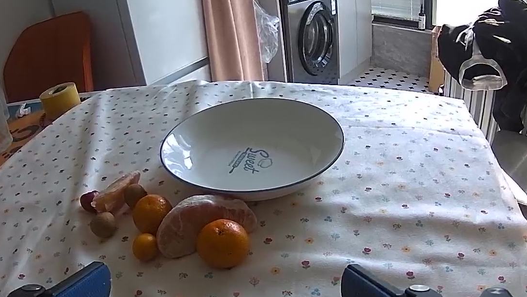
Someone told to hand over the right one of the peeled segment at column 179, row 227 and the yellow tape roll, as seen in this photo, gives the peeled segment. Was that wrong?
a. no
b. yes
a
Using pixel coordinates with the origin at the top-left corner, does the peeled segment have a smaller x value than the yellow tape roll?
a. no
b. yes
a
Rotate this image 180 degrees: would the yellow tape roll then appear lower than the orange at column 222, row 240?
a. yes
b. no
a
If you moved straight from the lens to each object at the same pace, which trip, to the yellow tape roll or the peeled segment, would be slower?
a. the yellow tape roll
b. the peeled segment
a
